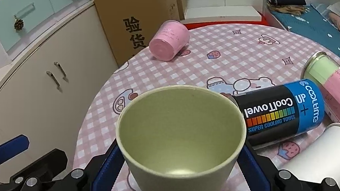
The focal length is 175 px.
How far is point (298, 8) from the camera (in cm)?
108.4
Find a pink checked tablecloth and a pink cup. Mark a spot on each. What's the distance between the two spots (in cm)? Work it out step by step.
Pink checked tablecloth: pixel (208, 57), depth ≈ 33.7 cm
Pink cup: pixel (169, 40), depth ≈ 31.8 cm
Offset in the image plane ≈ 8.0 cm
Depth offset = 33.7 − 31.8 = 1.9 cm
Straight-line distance = √(offset in the image plane² + depth offset²) = √(8.0² + 1.9²) = 8.2 cm
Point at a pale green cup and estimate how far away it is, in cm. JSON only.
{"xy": [182, 153], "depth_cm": 14.7}
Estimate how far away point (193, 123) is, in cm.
13.6
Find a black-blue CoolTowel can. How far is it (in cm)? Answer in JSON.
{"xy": [278, 113], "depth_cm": 14.9}
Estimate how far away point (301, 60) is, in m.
0.288
